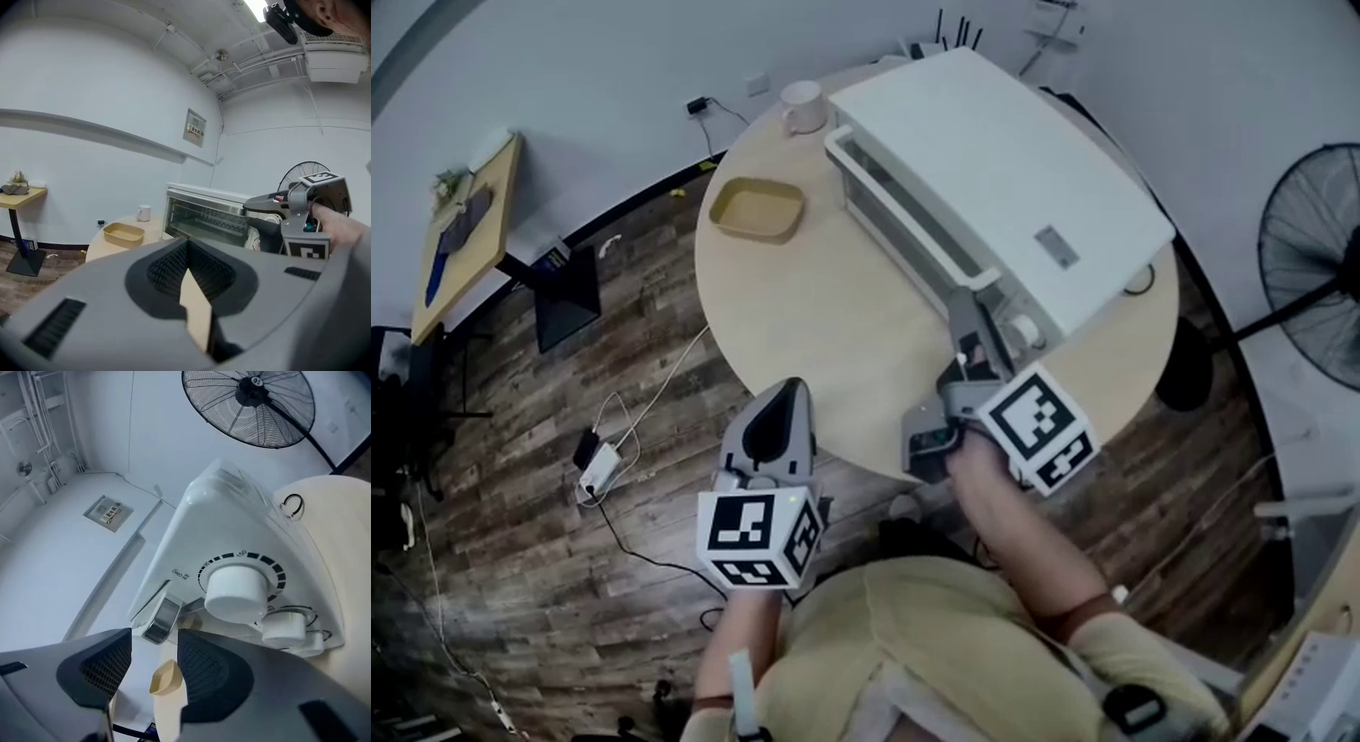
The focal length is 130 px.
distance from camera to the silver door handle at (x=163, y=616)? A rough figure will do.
Approximately 5 inches.
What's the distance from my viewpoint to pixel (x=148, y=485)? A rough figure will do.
Approximately 65 inches.
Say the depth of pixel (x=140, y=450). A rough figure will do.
Approximately 50 inches.
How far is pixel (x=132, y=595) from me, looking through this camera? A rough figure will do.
Approximately 49 inches.
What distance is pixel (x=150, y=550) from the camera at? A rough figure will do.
Approximately 60 inches.
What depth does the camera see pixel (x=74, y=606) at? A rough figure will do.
Approximately 34 inches.
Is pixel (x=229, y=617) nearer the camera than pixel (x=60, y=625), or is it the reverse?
Pixel (x=229, y=617).
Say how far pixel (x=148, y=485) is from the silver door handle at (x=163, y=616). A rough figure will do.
Approximately 77 inches.
